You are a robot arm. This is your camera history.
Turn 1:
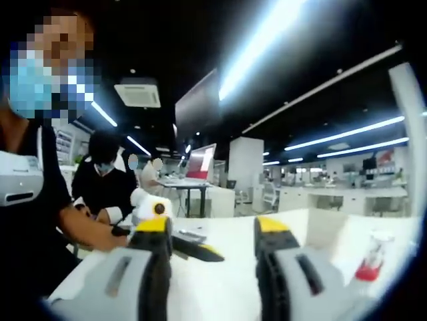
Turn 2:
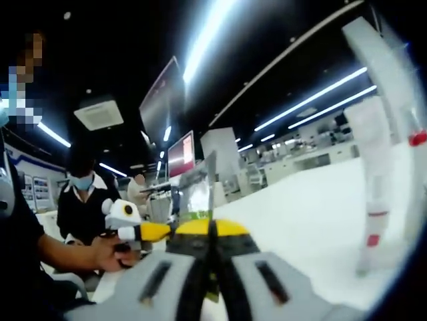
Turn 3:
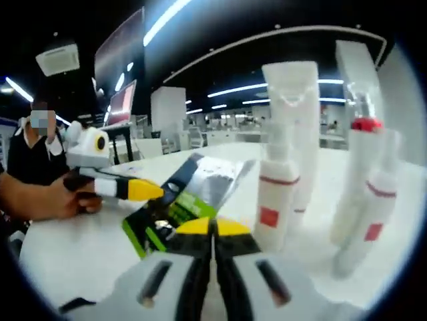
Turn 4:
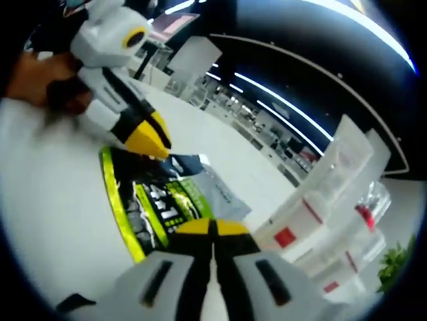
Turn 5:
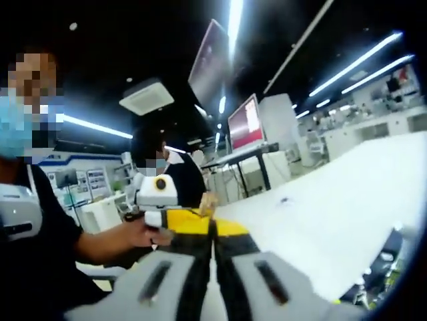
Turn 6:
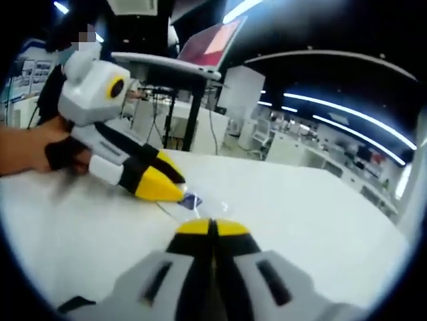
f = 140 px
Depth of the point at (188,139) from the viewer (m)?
approx. 0.57 metres
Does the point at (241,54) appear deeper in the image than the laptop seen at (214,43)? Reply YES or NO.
YES
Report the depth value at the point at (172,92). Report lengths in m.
approx. 1.13 metres
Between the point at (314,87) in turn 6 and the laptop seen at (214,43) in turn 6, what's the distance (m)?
approx. 4.57 metres
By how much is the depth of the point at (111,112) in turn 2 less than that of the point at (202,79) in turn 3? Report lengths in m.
2.13 metres
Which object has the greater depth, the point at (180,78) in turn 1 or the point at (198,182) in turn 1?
the point at (180,78) in turn 1
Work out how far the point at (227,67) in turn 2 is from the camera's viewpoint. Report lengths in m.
approx. 2.27 metres
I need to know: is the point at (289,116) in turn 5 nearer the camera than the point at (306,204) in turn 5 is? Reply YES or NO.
NO
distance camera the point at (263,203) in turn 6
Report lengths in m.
approx. 0.18 metres
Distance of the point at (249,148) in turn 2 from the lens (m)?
approx. 5.72 metres
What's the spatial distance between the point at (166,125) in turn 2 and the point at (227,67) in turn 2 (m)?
approx. 2.16 metres
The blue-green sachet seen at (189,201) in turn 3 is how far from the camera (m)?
approx. 0.16 metres
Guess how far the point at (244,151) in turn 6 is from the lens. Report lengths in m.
approx. 3.40 metres
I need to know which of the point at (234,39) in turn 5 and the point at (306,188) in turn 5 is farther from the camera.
the point at (234,39) in turn 5
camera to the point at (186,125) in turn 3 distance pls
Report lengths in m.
approx. 4.07 metres
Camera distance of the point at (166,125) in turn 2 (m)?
approx. 0.86 metres
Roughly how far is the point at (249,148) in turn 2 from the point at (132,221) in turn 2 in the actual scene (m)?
approx. 5.76 metres
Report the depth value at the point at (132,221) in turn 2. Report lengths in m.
approx. 0.23 metres
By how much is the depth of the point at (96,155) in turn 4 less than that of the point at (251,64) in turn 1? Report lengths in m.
1.77 metres
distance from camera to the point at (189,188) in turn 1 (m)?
approx. 0.91 metres
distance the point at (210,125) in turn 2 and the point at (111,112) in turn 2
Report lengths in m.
approx. 3.52 metres
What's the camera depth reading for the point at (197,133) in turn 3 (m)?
approx. 3.54 metres
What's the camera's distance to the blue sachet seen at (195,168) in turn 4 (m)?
approx. 0.19 metres
